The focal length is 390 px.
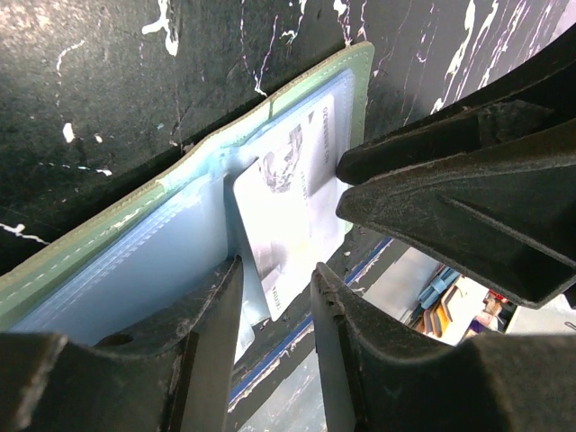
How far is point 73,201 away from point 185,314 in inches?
1.41

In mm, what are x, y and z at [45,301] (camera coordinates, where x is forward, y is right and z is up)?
(82, -52, -18)

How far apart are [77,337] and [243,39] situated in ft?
0.28

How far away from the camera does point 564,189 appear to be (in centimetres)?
12.3

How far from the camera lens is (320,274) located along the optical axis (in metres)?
0.12

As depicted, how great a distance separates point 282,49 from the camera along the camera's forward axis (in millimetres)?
116

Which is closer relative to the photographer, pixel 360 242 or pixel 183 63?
pixel 183 63

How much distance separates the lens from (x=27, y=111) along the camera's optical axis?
0.07 m

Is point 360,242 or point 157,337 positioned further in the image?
point 360,242

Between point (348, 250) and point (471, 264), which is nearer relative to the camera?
point (471, 264)

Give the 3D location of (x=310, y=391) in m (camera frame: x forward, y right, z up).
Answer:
(0.389, 0.022, -0.177)

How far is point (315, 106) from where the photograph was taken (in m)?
0.14

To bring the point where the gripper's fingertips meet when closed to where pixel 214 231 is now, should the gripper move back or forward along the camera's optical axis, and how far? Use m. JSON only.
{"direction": "back", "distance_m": 0.028}

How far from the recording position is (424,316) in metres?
0.83

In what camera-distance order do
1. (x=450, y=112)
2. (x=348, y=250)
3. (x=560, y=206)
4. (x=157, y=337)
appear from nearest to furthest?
(x=157, y=337) → (x=560, y=206) → (x=450, y=112) → (x=348, y=250)

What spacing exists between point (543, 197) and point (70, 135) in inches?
5.32

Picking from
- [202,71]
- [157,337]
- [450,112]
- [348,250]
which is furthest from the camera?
[348,250]

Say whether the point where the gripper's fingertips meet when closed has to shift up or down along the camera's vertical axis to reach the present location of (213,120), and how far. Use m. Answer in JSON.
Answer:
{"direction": "up", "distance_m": 0.046}

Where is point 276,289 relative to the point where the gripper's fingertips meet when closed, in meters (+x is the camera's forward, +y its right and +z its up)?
(0.013, 0.001, -0.011)

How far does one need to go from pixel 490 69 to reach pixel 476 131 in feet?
0.79

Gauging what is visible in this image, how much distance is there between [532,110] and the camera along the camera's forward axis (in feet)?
0.46

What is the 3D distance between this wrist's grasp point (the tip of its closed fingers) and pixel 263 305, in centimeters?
2.4

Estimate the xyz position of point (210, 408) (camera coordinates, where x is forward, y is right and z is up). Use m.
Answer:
(0.093, -0.019, -0.047)

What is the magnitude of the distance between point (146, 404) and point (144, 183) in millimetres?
60

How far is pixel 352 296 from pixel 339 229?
0.305 ft

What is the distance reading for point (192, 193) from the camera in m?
0.11

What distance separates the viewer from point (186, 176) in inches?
4.08
